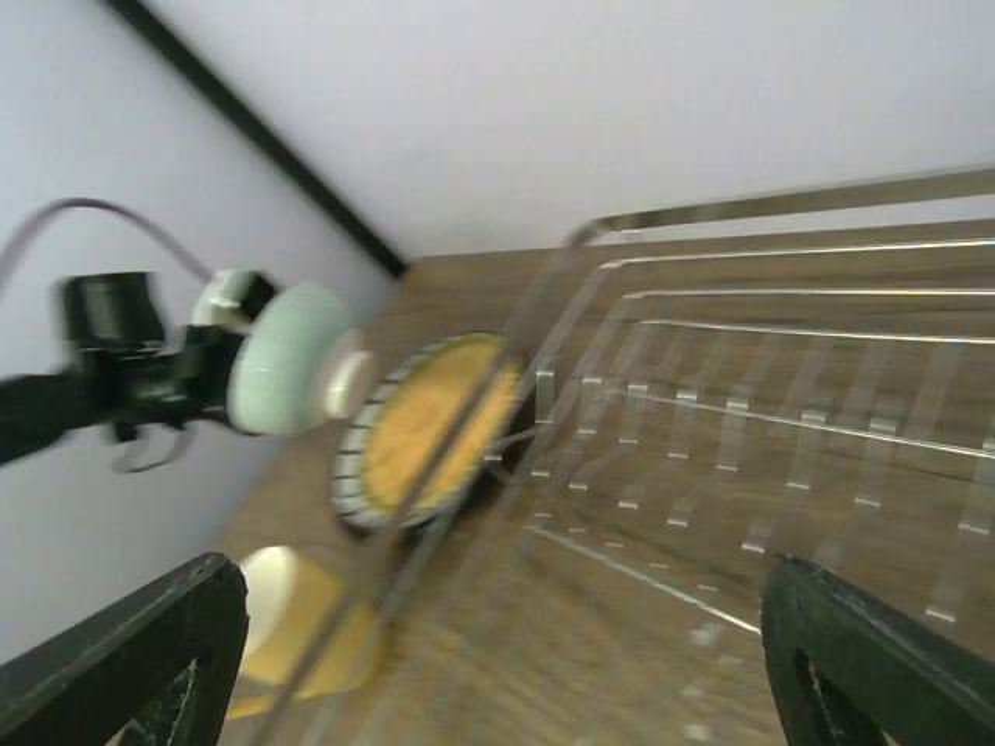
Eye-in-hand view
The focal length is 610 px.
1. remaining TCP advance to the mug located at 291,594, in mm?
218 millimetres in the pointing direction.
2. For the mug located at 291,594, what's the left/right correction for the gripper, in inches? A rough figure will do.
Close to 5 inches left.
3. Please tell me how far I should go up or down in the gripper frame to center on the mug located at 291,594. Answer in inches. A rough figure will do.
Shift 9 inches down.
